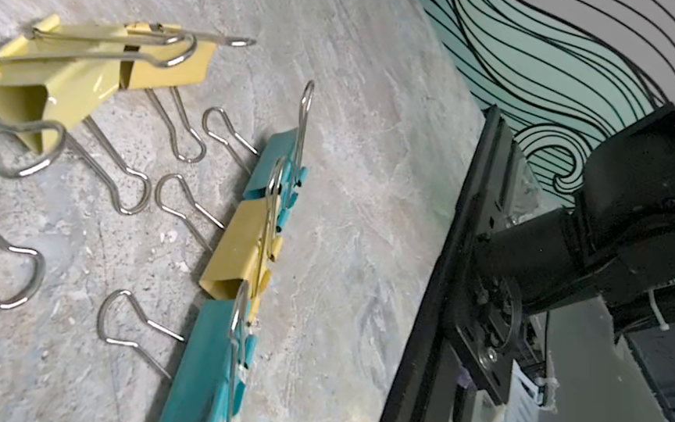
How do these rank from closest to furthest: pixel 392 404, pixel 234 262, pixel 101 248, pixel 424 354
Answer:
pixel 101 248
pixel 234 262
pixel 392 404
pixel 424 354

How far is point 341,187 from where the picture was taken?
0.321 m

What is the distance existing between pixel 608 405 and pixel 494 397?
0.289 metres

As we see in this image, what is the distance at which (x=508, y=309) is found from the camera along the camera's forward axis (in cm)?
39.7

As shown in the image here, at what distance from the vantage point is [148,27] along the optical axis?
0.223 m

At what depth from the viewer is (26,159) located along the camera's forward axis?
0.517 ft

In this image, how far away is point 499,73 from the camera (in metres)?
0.694

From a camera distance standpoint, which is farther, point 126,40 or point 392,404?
point 392,404

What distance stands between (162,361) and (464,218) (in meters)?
0.333

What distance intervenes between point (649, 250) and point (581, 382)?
0.234m

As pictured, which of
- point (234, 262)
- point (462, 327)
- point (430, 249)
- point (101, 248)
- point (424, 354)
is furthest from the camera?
point (430, 249)

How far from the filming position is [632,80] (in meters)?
0.664

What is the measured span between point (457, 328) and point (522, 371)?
11.1 centimetres

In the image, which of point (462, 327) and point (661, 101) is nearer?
point (462, 327)

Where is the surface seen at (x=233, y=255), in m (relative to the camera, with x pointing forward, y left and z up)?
(0.201, 0.042, -0.017)

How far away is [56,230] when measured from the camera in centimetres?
15.7

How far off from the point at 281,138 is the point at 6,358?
167 mm

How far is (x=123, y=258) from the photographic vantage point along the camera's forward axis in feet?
0.572

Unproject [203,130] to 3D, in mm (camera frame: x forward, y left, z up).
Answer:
(237, 63, 34)

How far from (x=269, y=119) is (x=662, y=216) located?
0.232m

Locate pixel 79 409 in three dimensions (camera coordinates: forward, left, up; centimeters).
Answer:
(14.1, 7.7, -5.5)

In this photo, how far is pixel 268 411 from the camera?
20.4 centimetres

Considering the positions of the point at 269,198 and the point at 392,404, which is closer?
the point at 269,198
